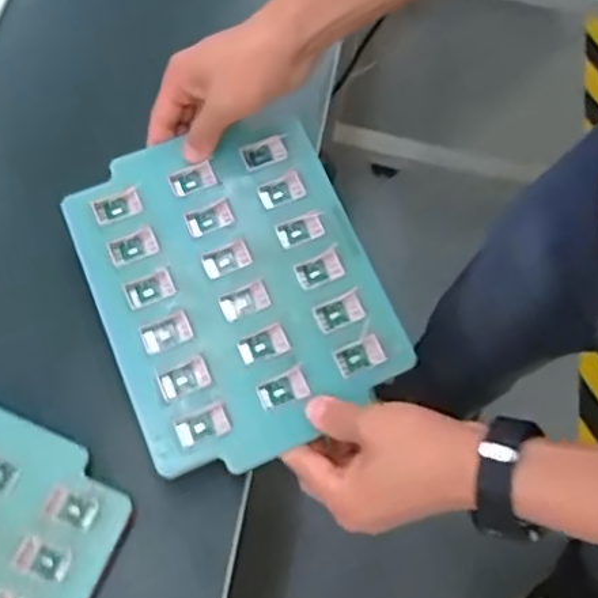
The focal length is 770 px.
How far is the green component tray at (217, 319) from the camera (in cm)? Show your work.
Endpoints: (161, 143), (279, 458)
Real size ≈ 22.6 cm
Apparent size = sqrt((279 - 161)^2 + (458 - 143)^2) = 336 px
Depth = focal length * real size / apparent size = 770 * 22.6 / 336 = 51.8 cm
